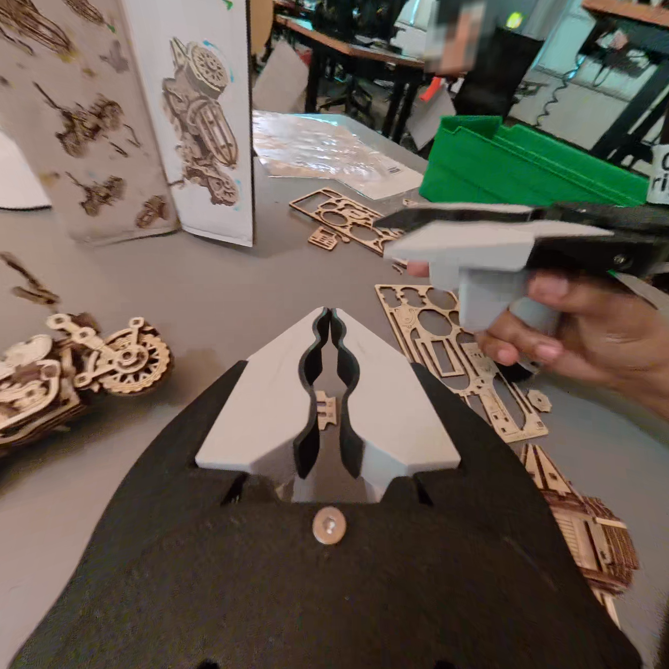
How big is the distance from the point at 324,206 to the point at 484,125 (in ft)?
1.117

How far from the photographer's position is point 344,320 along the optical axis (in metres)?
0.120

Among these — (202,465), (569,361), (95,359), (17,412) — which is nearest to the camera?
(202,465)

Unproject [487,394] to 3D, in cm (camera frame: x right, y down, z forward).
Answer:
(12.3, 4.9, 22.5)

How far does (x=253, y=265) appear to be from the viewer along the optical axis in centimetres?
26.6

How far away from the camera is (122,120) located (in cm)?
21.0

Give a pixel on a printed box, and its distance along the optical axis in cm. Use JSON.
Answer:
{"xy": [202, 119], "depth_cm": 21.0}

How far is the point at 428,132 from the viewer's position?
2.692 meters

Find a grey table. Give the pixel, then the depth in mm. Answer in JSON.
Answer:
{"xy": [224, 282], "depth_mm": 244}

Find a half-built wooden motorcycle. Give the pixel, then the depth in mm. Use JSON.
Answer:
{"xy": [83, 373], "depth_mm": 139}

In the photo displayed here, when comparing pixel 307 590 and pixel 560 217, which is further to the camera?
pixel 560 217

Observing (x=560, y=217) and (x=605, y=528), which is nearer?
(x=605, y=528)

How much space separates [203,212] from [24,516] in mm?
230

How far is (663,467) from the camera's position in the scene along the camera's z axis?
218 mm

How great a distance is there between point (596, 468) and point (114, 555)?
0.284 m

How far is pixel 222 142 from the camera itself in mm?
216

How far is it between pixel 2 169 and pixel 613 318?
1.668 feet

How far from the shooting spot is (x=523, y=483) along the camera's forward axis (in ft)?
0.200

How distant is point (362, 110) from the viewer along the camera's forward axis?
3.191 meters

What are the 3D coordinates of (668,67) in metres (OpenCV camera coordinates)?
(1.169, -0.934, 0.982)
